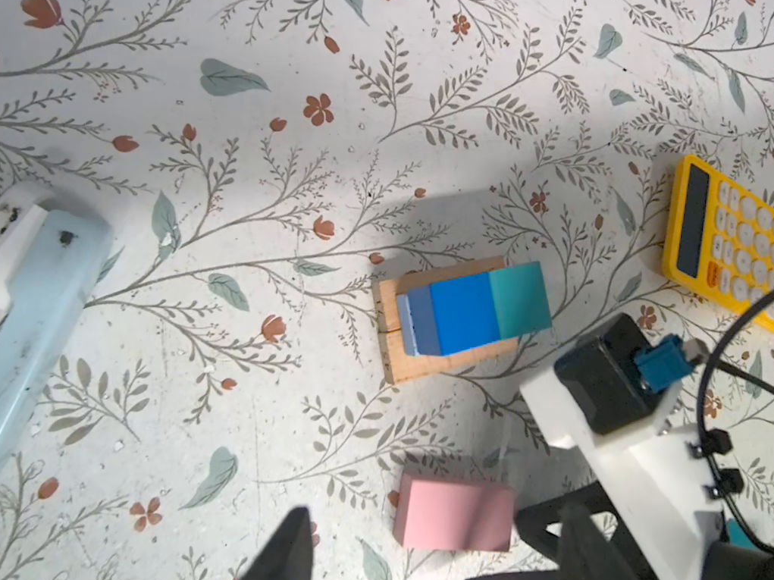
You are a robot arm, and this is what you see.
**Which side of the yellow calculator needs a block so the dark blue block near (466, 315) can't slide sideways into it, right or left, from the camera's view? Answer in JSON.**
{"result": "left"}

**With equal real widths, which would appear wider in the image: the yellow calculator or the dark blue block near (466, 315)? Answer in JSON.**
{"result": "the dark blue block"}

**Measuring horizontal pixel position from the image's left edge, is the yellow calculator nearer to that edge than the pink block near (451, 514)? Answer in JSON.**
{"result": "no"}

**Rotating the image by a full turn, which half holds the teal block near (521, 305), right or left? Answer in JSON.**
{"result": "right"}

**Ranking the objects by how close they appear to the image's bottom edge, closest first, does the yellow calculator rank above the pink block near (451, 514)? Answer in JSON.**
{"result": "no"}

